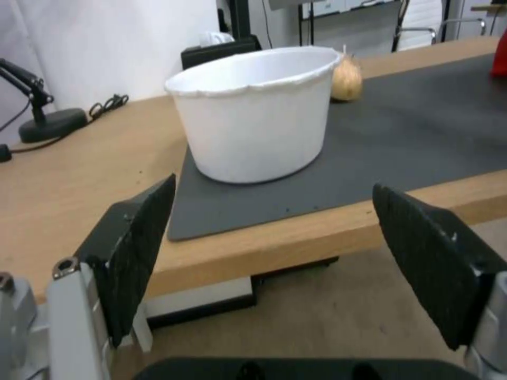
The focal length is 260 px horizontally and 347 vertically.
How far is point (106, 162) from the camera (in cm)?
43.6
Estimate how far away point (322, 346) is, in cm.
100.2
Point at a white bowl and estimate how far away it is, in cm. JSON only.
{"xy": [252, 108], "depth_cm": 25.6}
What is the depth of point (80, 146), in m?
0.526
